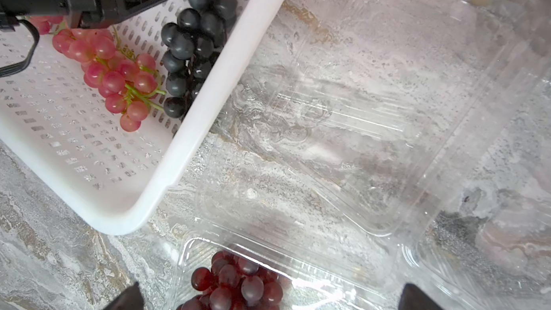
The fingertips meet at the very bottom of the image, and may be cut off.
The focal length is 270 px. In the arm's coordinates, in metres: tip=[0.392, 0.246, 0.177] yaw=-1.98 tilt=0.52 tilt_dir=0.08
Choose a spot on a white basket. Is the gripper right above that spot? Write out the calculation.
White basket: pixel (36, 118)
Going straight down, the gripper lands at: (313, 204)
Offset right in the image ≈ -0.227 m
Offset up in the image ≈ 0.073 m
Image right, in the arm's axes = (cos(yaw), sin(yaw)) = (cos(-1.98), sin(-1.98)) = (-0.398, -0.917)
Image up, in the arm's axes = (-sin(yaw), cos(yaw)) = (0.917, -0.398)
Move = offset right * image right + offset up * image up = -0.227 * (-0.398, -0.917) + 0.073 * (0.917, -0.398) = (0.157, 0.179) m
Target = tip + move = (0.392, 0.246) + (0.157, 0.179) = (0.549, 0.425) m
Length of the move = sqrt(0.157^2 + 0.179^2) = 0.238 m
Lined up (within 0.02 m)? 0.238 >= 0.02, so no
